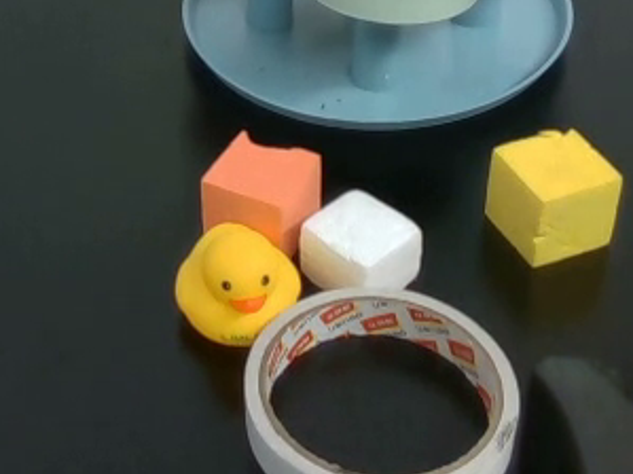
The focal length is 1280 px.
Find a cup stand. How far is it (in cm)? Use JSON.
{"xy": [375, 94], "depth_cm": 61.0}
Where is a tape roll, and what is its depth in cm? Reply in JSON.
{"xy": [380, 409], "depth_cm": 45.9}
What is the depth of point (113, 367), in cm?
48.3
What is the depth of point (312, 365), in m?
0.478
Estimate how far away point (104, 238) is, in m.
0.542
